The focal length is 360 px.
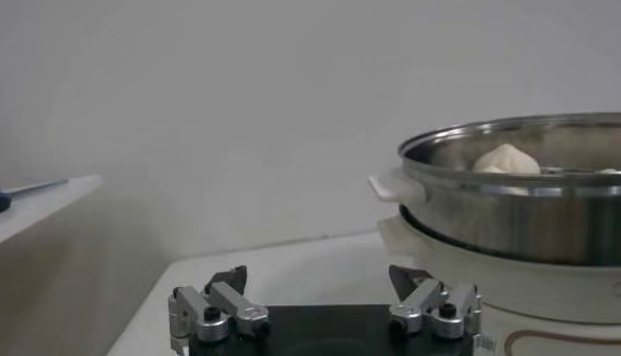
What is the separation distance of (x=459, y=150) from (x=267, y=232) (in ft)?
1.303

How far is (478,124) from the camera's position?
50.2 cm

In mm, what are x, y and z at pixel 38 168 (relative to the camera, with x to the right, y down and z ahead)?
(-519, -17, 655)

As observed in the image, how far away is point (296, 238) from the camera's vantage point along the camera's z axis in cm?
72.2

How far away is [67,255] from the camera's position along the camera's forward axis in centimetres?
70.4

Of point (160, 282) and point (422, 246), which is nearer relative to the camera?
point (422, 246)

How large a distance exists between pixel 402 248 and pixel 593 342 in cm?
16.7

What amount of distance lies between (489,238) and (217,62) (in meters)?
0.525

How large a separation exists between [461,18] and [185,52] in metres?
0.491

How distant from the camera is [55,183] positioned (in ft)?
1.930

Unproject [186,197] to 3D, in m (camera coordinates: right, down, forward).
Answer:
(-0.244, 0.039, 0.689)

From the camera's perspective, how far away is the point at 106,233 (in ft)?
2.286

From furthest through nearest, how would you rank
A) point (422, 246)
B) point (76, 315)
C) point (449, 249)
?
point (76, 315) > point (422, 246) > point (449, 249)

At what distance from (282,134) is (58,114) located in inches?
16.16

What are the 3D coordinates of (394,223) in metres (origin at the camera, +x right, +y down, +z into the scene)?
(0.096, 0.053, 0.407)

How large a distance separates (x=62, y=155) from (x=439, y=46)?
72.5cm

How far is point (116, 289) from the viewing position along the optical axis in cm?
72.9

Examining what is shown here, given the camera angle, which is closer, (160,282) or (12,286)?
(160,282)

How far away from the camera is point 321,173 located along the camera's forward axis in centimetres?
69.3

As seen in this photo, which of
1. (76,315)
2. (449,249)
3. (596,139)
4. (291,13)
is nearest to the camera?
(449,249)

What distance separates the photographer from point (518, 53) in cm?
65.7

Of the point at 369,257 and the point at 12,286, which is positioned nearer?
the point at 369,257

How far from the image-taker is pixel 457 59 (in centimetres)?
65.4
